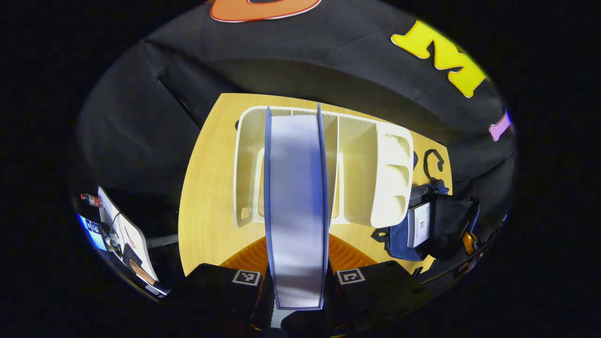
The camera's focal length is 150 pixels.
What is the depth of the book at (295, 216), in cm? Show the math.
Real size ~ 4.2 cm
Edges: (264, 217), (329, 215)
Apparent size = sqrt((329 - 264)**2 + (217 - 215)**2) = 65 px
Depth = focal length * real size / apparent size = 150 * 4.2 / 65 = 9.7 cm
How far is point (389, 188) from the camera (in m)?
0.226
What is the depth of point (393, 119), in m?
0.409
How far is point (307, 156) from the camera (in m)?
0.102
